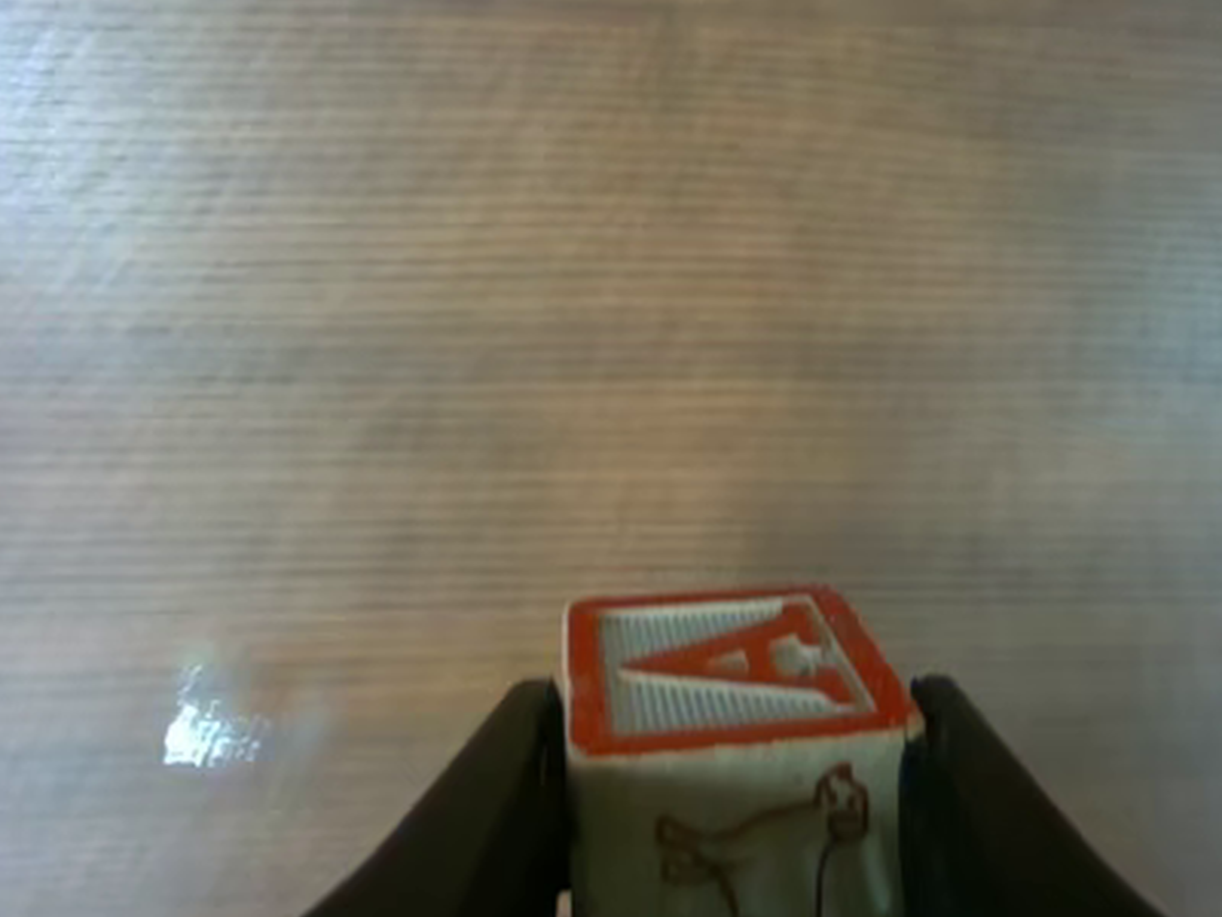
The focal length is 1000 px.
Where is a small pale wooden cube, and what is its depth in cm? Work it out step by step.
Position in the image: (743, 713)
Edges: (569, 759), (899, 759)
Size in pixels = 899 − 569 = 330 px
Real size ≈ 2.6 cm
Depth = focal length × real size ÷ size in pixels = 1000 × 2.6 ÷ 330 = 7.9 cm
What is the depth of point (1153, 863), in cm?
17.5
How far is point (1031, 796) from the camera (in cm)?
7.0
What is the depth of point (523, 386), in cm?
13.9
